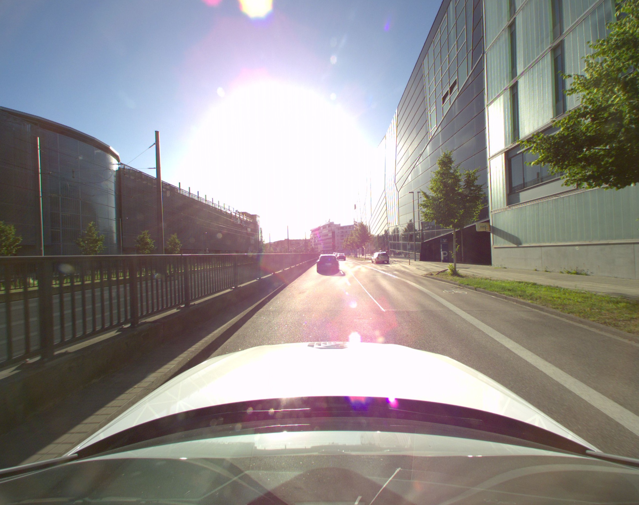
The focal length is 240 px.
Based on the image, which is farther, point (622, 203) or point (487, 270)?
point (487, 270)

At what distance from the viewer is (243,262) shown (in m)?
7.82

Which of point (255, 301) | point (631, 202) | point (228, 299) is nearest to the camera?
point (228, 299)

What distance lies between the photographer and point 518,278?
1038 cm

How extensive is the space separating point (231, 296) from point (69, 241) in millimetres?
55612

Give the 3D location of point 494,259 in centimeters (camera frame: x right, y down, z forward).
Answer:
(1155, 58, 1616)

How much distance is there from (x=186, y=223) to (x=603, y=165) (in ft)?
291

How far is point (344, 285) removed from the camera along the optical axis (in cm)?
1105

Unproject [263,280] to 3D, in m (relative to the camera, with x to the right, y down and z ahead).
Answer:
(-2.37, 1.14, 9.32)

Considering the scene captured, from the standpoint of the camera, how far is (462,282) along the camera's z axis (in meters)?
10.6

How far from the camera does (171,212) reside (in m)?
70.4

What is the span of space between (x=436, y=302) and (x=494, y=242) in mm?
12503

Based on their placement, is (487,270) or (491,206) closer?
(487,270)

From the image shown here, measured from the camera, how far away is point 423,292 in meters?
8.82

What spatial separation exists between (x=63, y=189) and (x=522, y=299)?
6290 cm

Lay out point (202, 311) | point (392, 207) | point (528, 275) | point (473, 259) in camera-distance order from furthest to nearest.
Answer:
1. point (392, 207)
2. point (473, 259)
3. point (528, 275)
4. point (202, 311)

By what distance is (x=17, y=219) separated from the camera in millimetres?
37382

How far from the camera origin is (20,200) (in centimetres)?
3629

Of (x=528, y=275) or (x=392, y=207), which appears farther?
(x=392, y=207)

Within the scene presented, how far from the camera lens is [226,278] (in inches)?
253

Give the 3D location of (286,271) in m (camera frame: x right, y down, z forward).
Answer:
(-2.26, 1.21, 14.23)

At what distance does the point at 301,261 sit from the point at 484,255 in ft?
59.9

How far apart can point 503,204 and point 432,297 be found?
11.7 meters
